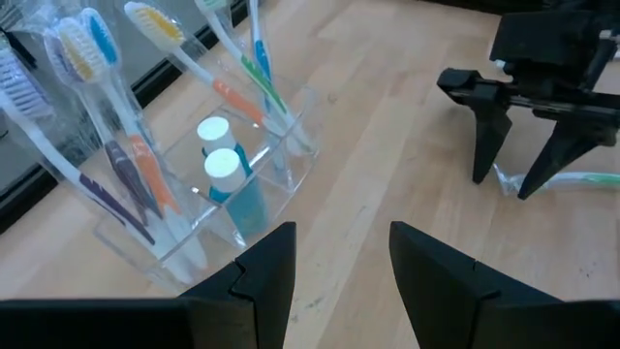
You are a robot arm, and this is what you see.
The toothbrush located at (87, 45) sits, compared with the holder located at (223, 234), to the left in the photo.
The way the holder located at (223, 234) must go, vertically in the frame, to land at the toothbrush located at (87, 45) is up.
